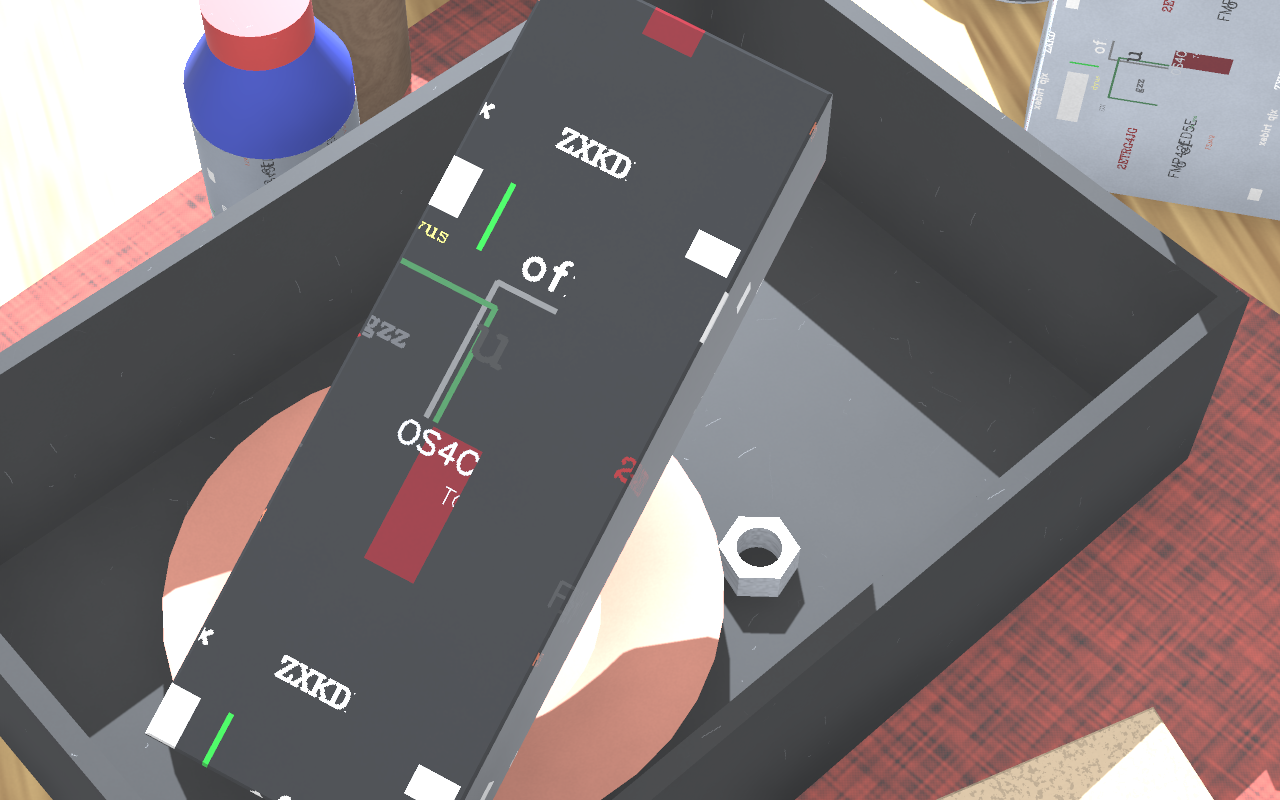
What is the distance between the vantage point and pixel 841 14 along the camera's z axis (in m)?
0.638

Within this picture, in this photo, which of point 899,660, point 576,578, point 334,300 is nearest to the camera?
point 576,578

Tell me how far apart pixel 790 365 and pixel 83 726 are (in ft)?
0.732

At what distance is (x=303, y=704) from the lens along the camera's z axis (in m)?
0.489

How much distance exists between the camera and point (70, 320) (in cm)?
57.1

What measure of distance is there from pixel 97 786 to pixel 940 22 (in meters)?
0.392

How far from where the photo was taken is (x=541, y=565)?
49.0 centimetres

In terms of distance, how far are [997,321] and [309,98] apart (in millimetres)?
211

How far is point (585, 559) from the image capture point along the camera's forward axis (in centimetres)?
48.9

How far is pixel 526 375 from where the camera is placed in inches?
19.48

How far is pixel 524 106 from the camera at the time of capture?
50.2cm

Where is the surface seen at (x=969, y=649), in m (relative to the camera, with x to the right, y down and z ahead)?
(0.089, 0.067, 0.605)

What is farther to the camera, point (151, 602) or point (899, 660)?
point (151, 602)

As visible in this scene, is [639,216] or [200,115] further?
[200,115]

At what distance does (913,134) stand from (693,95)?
0.523 ft

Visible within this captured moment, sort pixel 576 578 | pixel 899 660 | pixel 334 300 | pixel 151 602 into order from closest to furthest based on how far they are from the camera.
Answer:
pixel 576 578 → pixel 899 660 → pixel 151 602 → pixel 334 300

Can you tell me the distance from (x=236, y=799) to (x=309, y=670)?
0.099 m

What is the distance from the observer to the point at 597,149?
50.0 cm

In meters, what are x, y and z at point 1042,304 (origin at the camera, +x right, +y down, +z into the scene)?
(0.115, -0.027, 0.643)

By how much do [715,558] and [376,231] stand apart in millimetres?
137

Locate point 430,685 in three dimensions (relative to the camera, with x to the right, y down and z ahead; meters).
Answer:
(-0.046, 0.062, 0.488)

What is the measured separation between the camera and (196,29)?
0.736 metres
